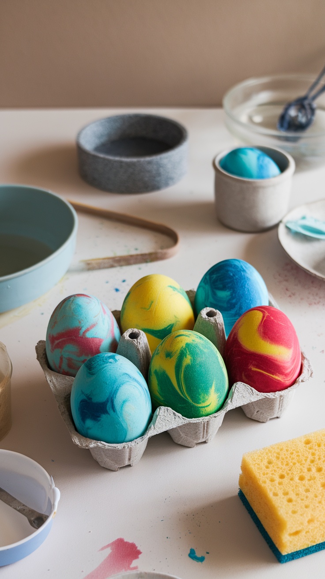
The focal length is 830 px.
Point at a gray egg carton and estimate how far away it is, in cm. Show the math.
Location: (168, 415)
Endpoints: (59, 410), (311, 373)
Span in the image = sqrt((311 - 59)**2 + (410 - 373)**2) = 255 px
Real span ~ 14.9 cm
Depth = focal length * real span / span in the image = 830 * 14.9 / 255 = 48.5 cm
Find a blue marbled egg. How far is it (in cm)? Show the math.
Location: (111, 399)
Endpoints: (99, 354), (121, 441)
Span in the image = sqrt((121 - 99)**2 + (441 - 354)**2) = 90 px
Real span ~ 5.0 cm
Depth = focal length * real span / span in the image = 830 * 5.0 / 90 = 46.1 cm
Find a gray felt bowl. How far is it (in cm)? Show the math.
Location: (132, 153)
Endpoints: (77, 154), (187, 151)
Span in the image = sqrt((187 - 77)**2 + (154 - 151)**2) = 110 px
Real span ~ 9.8 cm
Depth = focal length * real span / span in the image = 830 * 9.8 / 110 = 73.9 cm
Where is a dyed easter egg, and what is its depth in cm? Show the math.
Location: (263, 350)
Endpoints: (257, 307), (269, 391)
Span in the image = sqrt((269 - 257)**2 + (391 - 307)**2) = 85 px
Real span ~ 5.0 cm
Depth = focal length * real span / span in the image = 830 * 5.0 / 85 = 48.8 cm
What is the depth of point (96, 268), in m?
0.64
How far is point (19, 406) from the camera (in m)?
0.52
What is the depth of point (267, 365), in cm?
47.9
